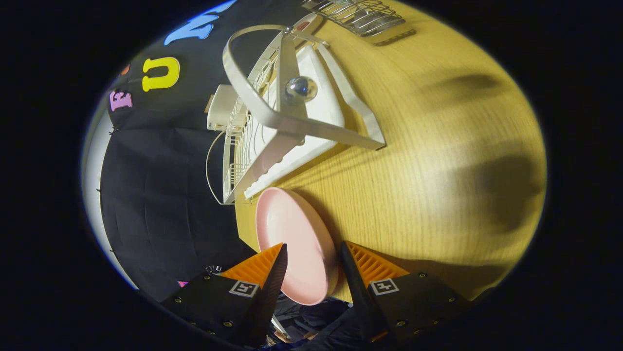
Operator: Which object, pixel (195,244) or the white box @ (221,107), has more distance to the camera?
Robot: Between pixel (195,244) and the white box @ (221,107), the more distant from the lens is pixel (195,244).
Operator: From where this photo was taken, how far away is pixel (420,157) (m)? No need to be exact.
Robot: Pixel (420,157) appears at a camera distance of 0.08 m.
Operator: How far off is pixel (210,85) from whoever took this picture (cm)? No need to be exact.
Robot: Looking through the camera, pixel (210,85) is about 52 cm away.
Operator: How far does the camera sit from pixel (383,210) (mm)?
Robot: From where the picture was taken, pixel (383,210) is about 97 mm away.
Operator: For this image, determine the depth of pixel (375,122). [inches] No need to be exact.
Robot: The camera is separated from pixel (375,122) by 4 in.
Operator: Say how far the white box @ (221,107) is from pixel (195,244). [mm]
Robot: The actual distance between the white box @ (221,107) and pixel (195,244) is close to 1015 mm.
